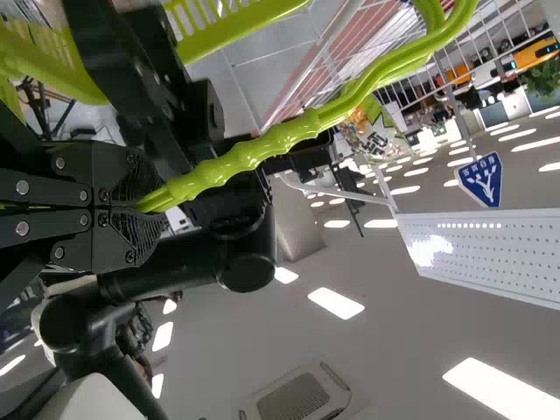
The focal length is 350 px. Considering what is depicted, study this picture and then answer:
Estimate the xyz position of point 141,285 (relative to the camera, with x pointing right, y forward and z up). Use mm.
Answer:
(-180, 446, -103)

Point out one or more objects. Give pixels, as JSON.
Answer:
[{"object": "green handles", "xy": [254, 157]}]

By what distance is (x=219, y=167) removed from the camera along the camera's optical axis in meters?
0.156

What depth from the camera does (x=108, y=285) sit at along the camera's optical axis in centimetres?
46.0

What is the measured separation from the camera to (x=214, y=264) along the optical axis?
418 mm

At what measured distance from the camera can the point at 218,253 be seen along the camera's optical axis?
0.417m

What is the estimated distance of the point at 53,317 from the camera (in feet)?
1.505

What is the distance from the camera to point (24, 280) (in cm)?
10.9

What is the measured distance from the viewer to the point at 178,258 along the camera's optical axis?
42.7 centimetres

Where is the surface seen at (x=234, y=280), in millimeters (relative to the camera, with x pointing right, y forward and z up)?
(-54, 418, -90)

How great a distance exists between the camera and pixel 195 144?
23.9 cm
